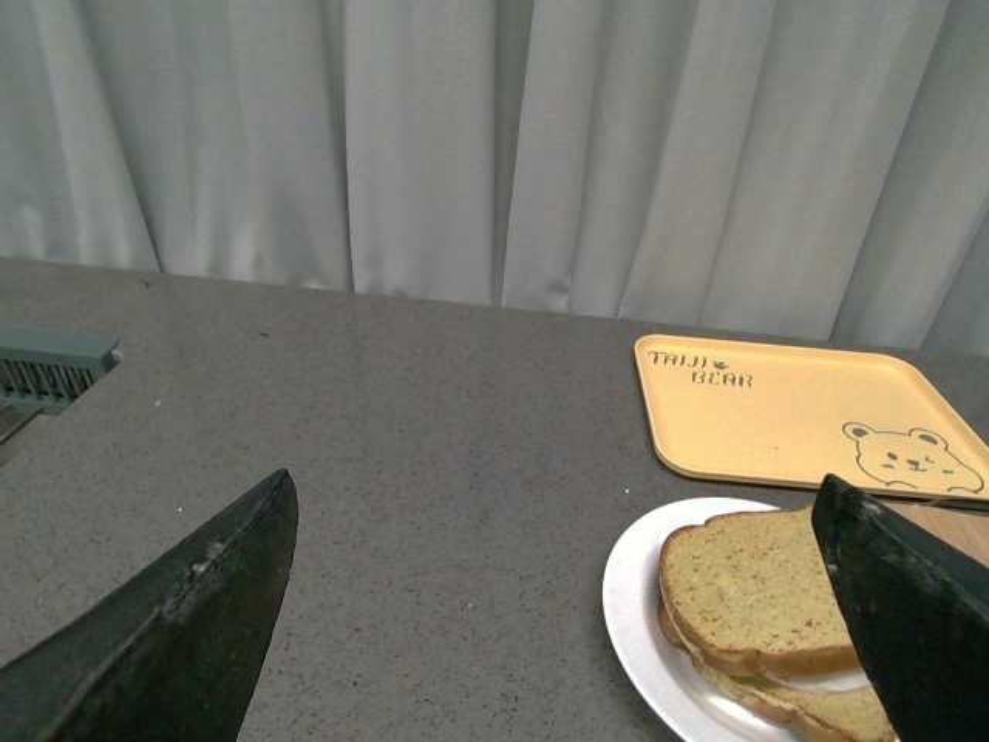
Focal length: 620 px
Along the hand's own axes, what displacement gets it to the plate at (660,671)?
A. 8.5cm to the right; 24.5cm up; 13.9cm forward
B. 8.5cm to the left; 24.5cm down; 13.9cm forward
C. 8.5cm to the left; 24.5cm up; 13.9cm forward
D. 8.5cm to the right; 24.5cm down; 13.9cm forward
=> D
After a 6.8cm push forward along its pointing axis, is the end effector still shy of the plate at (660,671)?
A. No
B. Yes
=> B
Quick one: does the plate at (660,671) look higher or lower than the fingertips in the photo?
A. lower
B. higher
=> A
